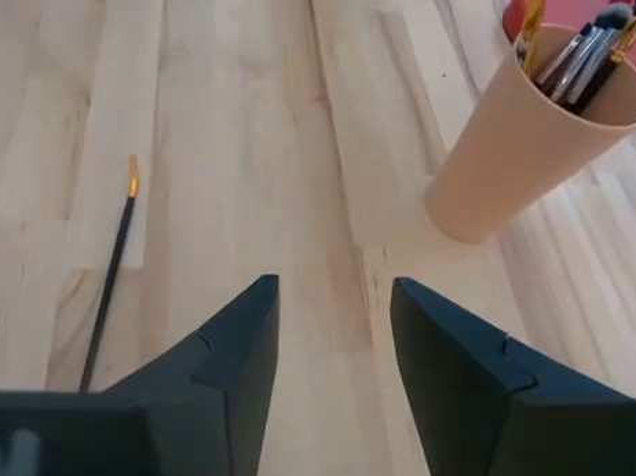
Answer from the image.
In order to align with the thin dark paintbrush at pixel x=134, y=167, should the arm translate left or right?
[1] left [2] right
1
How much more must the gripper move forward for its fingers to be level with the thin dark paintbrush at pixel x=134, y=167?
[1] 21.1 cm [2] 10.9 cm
1
